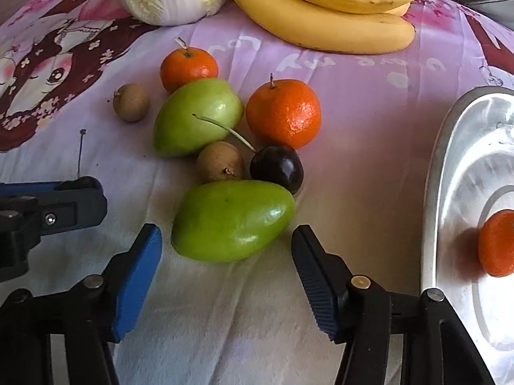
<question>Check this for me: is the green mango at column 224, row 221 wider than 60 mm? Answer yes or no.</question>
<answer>no</answer>
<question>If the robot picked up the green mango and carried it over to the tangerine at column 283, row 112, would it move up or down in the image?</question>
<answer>up</answer>
